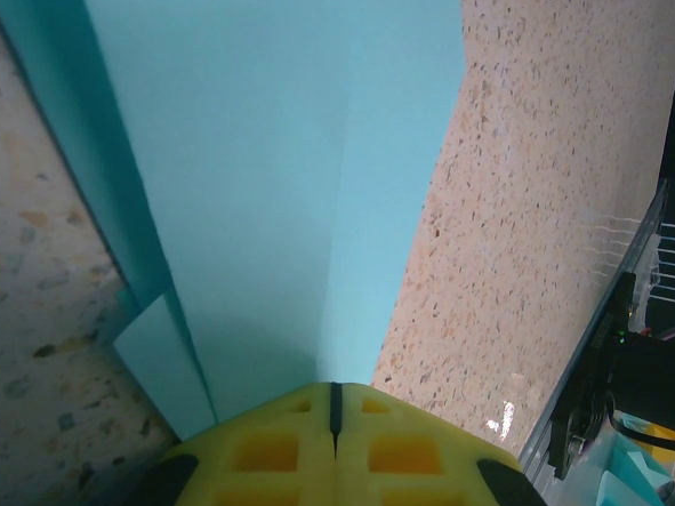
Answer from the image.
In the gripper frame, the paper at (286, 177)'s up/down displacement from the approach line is 48 mm up.
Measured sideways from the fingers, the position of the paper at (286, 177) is 9 mm left.
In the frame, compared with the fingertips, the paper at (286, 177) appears higher.
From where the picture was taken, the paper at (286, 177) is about 77 mm away.
